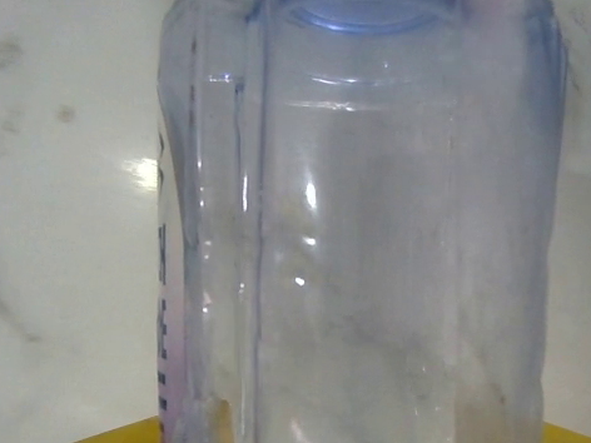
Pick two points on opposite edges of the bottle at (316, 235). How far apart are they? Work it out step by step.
True size: about 9.3 cm
Edge pixels: (167, 235), (550, 235)
Size in pixels = 550 - 167 = 383 px
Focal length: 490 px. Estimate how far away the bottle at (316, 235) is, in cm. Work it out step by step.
Distance from the camera = focal length * true size / size in pixels = 490 * 9.3 / 383 = 11.9 cm
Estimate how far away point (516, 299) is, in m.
0.116
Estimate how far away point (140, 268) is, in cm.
12.5
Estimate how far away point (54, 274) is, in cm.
12.8
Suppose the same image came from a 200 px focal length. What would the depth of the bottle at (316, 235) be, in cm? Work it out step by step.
Distance from the camera = focal length * true size / size in pixels = 200 * 9.3 / 383 = 4.9 cm
